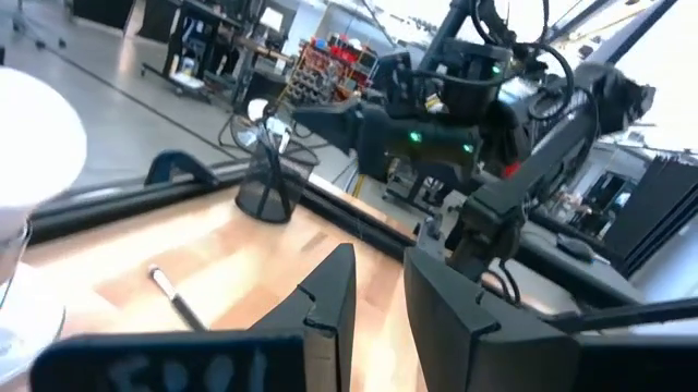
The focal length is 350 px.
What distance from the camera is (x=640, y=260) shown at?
3.346 meters

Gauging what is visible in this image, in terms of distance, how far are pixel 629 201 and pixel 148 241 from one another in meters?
4.254

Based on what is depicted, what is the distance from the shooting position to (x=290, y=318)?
0.205 ft

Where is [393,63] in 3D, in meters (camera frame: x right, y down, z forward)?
(0.041, -0.136, 0.354)

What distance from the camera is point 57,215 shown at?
0.288 metres

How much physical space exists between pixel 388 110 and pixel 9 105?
0.967ft

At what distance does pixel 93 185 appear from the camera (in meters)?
1.777

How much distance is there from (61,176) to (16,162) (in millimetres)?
16

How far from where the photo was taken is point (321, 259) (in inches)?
17.73

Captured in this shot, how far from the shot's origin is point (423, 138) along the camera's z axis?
0.373 metres

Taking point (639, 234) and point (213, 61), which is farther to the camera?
point (213, 61)

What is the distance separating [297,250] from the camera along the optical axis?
0.443m

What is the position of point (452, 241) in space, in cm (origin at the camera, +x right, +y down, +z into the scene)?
(16.3, 6.9, 57.7)

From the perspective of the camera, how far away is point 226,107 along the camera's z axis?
398.6 cm

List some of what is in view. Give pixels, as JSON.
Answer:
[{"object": "black mesh cup", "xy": [267, 185]}]

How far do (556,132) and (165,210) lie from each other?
20.85 inches

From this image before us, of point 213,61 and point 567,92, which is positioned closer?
point 567,92

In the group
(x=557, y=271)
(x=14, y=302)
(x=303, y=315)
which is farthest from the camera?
(x=557, y=271)
